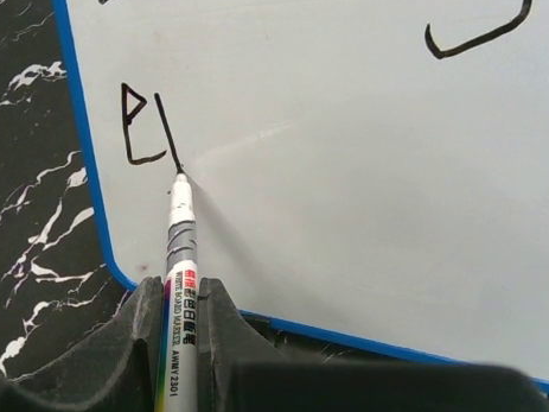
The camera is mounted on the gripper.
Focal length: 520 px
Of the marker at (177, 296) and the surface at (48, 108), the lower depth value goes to the marker at (177, 296).
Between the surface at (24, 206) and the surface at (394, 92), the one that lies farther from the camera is the surface at (24, 206).
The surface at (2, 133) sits 34.2 cm from the camera.
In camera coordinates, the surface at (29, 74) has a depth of 36.2 cm.
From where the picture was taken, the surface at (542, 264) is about 18.8 cm away.
